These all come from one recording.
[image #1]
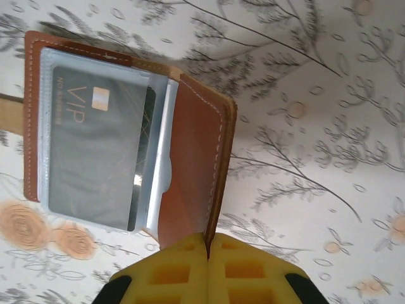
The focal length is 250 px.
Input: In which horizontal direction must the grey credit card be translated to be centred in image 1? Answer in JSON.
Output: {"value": "right"}
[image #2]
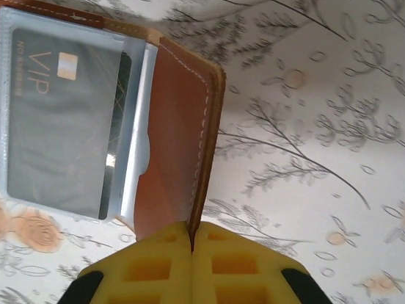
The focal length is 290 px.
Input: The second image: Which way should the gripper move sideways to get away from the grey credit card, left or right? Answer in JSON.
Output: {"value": "right"}
